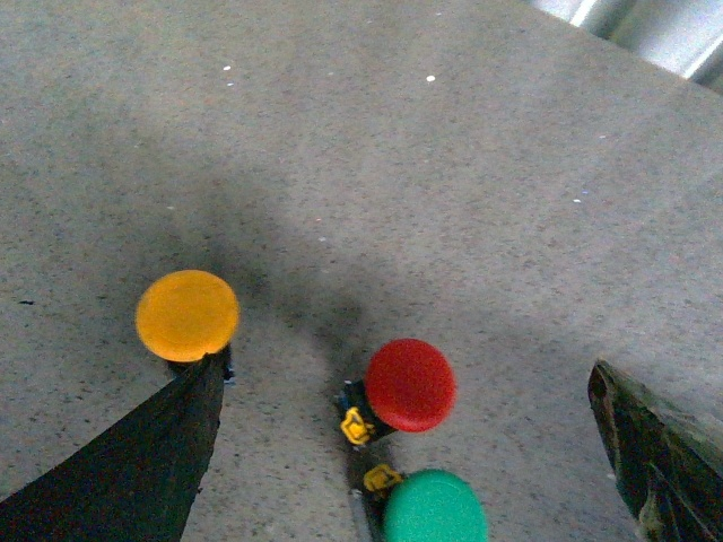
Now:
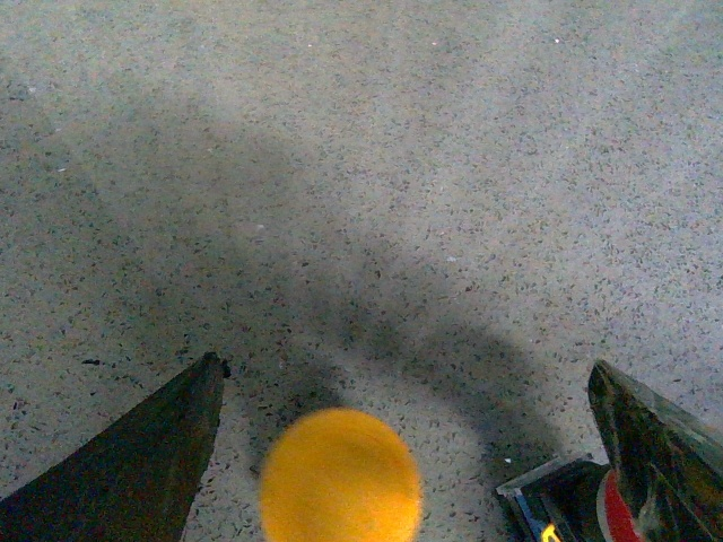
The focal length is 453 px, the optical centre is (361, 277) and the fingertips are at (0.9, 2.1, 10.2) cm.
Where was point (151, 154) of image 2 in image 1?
[86, 146]
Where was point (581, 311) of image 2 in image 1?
[417, 280]
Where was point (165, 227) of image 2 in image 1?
[94, 204]
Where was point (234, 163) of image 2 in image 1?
[155, 157]
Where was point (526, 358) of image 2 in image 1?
[371, 312]
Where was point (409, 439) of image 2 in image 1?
[274, 365]
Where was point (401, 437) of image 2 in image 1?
[268, 363]
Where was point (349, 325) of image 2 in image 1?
[237, 284]
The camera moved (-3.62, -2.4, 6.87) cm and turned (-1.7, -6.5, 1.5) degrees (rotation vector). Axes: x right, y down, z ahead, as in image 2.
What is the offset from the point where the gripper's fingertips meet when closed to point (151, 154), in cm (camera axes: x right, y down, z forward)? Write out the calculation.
Match in image 1: (86, 146)
Lens distortion: small
With the camera's turn undone = (86, 146) rotated by (1.7, 6.5, -1.5) degrees = (147, 146)
Disparity in y = 146 - 154 = -8 px, too small to triangulate
Depth: about 23.2 cm
Right of the camera = (x - centre x) * depth / focal length = (151 - 361) * 23.2 / 453 = -10.8 cm
Down from the camera = (y - centre y) * depth / focal length = (154 - 277) * 23.2 / 453 = -6.3 cm
From the fingertips = (right, down, depth) - fingertips = (-10.8, -6.3, 23.2) - (0.9, 2.1, 10.2) = (-11.7, -8.4, 13.0) cm
Is that point where the fingertips would close? no
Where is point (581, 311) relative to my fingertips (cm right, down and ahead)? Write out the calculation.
Match in image 1: (417, 280)
Lens distortion: small
With the camera's turn undone = (417, 280) rotated by (1.7, 6.5, -1.5) degrees = (470, 264)
Disparity in x = 470 - 581 = -111 px
Pixels from centre = 470 - 361 = 109 px
Depth = (focal length * move right - pixels from centre * move ahead) / disparity = (453 * (-3.62) - 109 * 6.87) / (-111) = (-1639.86 - 748.83) / (-111) = -2388.69 / (-111) = 21.5 cm
Right of the camera = (x - centre x) * depth / focal length = (581 - 361) * 21.5 / 453 = 10.4 cm
Down from the camera = (y - centre y) * depth / focal length = (311 - 277) * 21.5 / 453 = 1.6 cm
From the fingertips = (right, down, depth) - fingertips = (10.4, 1.6, 21.5) - (0.9, 2.1, 10.2) = (9.5, -0.5, 11.3) cm
Is that point where the fingertips would close? no
